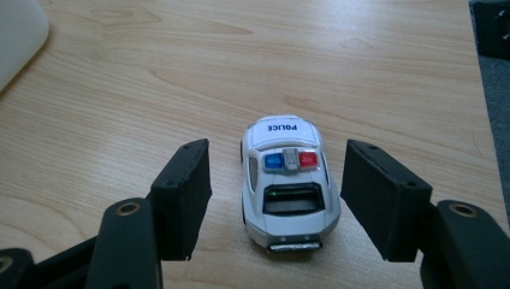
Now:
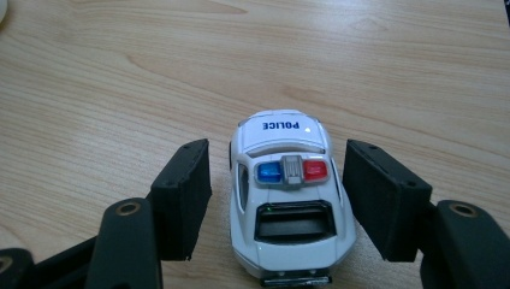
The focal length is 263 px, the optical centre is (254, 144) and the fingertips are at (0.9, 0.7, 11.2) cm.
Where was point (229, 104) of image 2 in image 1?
[238, 111]
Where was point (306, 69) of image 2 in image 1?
[303, 81]
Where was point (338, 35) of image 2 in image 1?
[330, 52]
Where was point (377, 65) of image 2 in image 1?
[362, 78]
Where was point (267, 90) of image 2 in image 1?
[270, 99]
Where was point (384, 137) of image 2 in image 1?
[368, 138]
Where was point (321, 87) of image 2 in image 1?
[316, 96]
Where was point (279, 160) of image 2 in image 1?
[281, 152]
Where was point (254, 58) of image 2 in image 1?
[259, 72]
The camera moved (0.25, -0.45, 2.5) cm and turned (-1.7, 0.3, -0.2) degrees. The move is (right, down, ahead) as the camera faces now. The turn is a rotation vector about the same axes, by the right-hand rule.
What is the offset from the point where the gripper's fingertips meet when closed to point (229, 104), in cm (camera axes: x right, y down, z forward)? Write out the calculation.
Same point in image 1: (238, 111)
Lens distortion: small
Without the rotation = (238, 111) rotated by (1.7, -0.3, 0.2) degrees = (237, 103)
Shift in x = 237 - 229 = 8 px, too small to triangulate
Depth ≈ 13.2 cm
Right of the camera = (x - centre x) * depth / focal length = (229 - 254) * 13.2 / 263 = -1.3 cm
Down from the camera = (y - centre y) * depth / focal length = (104 - 144) * 13.2 / 263 = -2.0 cm
From the fingertips = (right, down, depth) - fingertips = (-1.3, -2.0, 13.2) - (0.9, 0.7, 11.2) = (-2.2, -2.7, 2.0) cm
Would the fingertips close on that exact spot? no
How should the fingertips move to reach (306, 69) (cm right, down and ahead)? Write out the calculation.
Same point in image 1: (303, 81)
Lens distortion: small
Without the rotation = (303, 81) rotated by (1.7, -0.3, 0.2) degrees = (302, 73)
Shift in x = 302 - 306 = -4 px, too small to triangulate
Depth ≈ 14.0 cm
Right of the camera = (x - centre x) * depth / focal length = (306 - 254) * 14.0 / 263 = 2.8 cm
Down from the camera = (y - centre y) * depth / focal length = (69 - 144) * 14.0 / 263 = -4.0 cm
From the fingertips = (right, down, depth) - fingertips = (2.8, -4.0, 14.0) - (0.9, 0.7, 11.2) = (1.9, -4.7, 2.8) cm
Would the fingertips close on that exact spot? no
